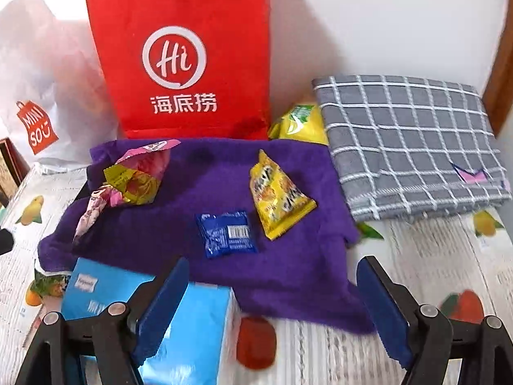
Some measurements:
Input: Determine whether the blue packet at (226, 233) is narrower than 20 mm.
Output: nope
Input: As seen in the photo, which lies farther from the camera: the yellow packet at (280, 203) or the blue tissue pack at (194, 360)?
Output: yellow packet
